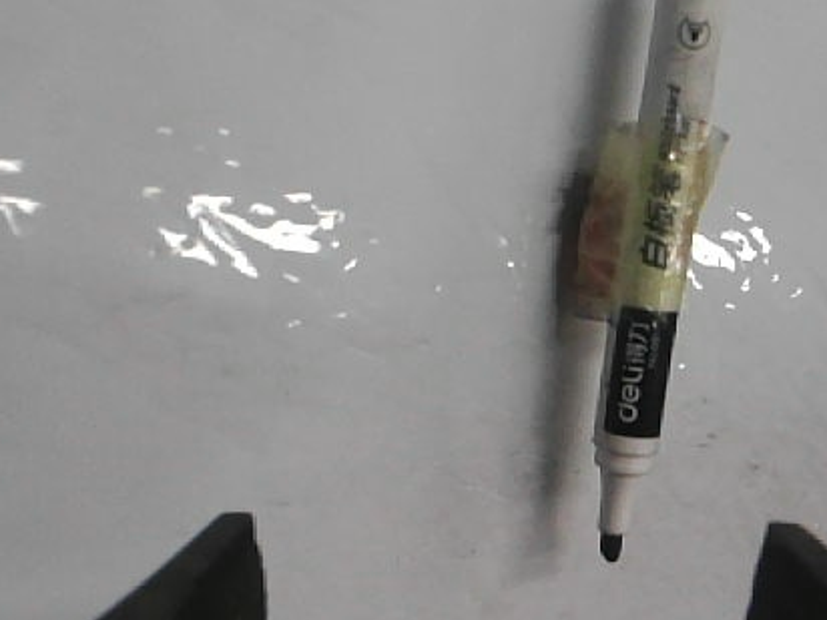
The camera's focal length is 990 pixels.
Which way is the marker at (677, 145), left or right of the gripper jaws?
right

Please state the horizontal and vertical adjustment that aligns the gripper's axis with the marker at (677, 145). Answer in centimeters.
3.7 cm right / 3.0 cm up

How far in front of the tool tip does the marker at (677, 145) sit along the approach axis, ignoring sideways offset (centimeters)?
11.3 cm

